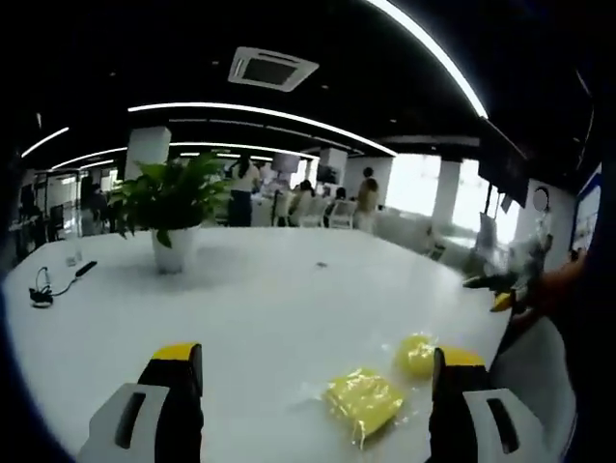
What's the distance from my viewpoint to the spot at pixel (254, 225)?
Answer:
3.18 m
Note to self: check how much farther the spot at pixel (338, 292) is from the camera than the spot at pixel (345, 366).
Answer:
0.25 m
Next: the spot at pixel (291, 158) or the spot at pixel (404, 333), which is closer to the camera?
Answer:
the spot at pixel (404, 333)
how far is the spot at pixel (440, 189) from the spot at pixel (345, 366) in real life
Answer:
5.16 m
What's the distance to the spot at pixel (453, 223) from the camera position?
Answer:
3.86 m
How far do you reckon the spot at pixel (254, 225) is from the spot at pixel (404, 333)?
Answer:
3.03 m
For this image, determine the depth of the spot at pixel (440, 189).
Answer:
4.15 m
